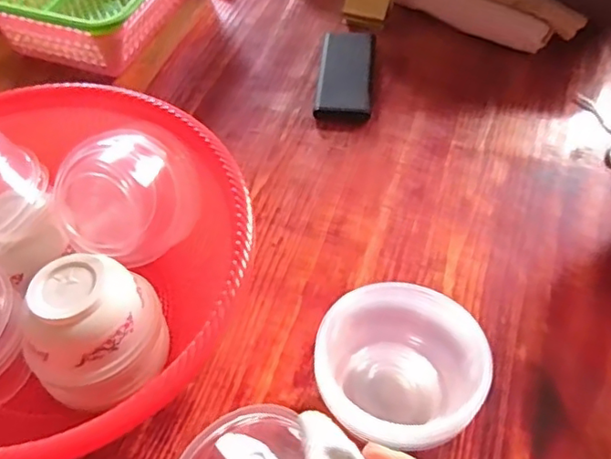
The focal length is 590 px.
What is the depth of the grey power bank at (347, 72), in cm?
70.2
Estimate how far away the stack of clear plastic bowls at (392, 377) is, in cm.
43.9
